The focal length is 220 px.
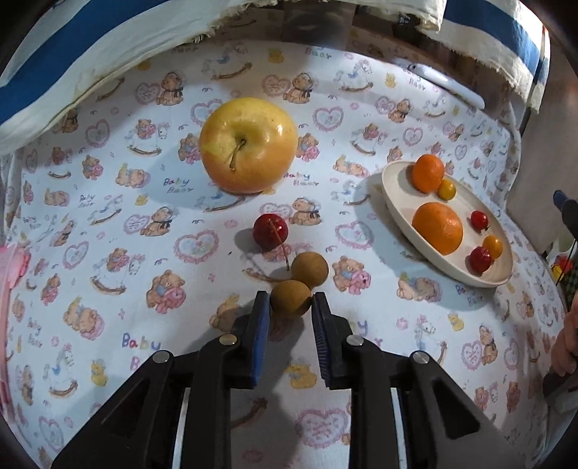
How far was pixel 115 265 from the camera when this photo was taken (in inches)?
5.47

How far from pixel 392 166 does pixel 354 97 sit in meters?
0.094

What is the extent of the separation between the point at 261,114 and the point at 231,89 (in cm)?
6.2

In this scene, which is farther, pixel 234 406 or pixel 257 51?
pixel 257 51

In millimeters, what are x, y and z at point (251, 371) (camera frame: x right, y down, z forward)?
(-12, 43, 63)

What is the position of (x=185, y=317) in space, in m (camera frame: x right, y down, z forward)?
(-0.064, 0.049, 0.123)

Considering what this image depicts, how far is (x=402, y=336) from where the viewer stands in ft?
0.417

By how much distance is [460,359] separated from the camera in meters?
0.112

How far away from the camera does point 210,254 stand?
15.8 centimetres

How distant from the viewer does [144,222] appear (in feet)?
0.566

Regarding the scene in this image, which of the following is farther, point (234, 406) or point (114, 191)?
point (114, 191)

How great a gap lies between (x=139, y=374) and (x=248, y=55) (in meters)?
0.242

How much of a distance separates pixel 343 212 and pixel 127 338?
0.206 metres

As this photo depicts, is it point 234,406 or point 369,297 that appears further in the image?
point 369,297

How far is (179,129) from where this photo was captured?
7.62 inches

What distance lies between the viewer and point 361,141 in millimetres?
251

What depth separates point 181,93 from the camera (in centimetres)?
16.6
